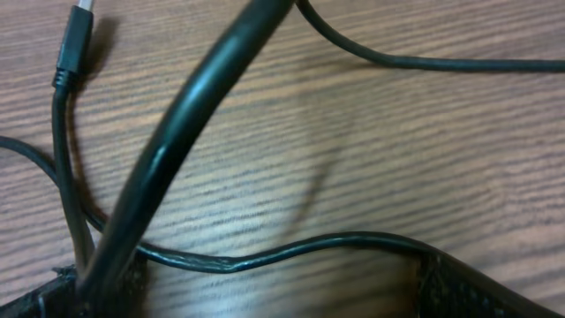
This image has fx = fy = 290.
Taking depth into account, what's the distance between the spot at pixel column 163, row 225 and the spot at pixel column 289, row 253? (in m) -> 0.045 m
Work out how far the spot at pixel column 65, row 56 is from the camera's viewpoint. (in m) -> 0.118 m
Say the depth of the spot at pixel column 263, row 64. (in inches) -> 4.9 in
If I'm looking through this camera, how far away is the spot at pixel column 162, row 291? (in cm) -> 9.4 cm
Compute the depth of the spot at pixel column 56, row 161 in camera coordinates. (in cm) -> 10.5 cm
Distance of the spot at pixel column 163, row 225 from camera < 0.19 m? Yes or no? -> yes
